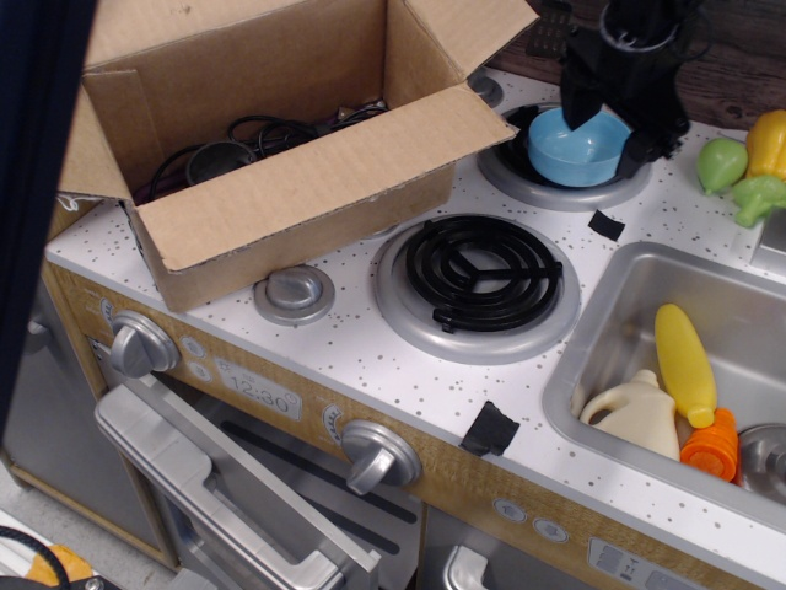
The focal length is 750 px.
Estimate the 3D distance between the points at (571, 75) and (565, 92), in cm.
1.7
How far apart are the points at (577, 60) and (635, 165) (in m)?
0.08
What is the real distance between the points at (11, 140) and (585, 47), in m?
0.39
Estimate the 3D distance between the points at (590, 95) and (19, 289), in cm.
42.5
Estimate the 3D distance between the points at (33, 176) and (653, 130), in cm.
38.2
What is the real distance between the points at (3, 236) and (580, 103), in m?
0.42
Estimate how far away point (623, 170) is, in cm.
49.0
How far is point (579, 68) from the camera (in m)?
0.47
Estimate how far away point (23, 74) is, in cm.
13.9
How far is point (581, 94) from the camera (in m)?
0.50
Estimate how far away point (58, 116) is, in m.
0.15
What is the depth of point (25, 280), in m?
0.16
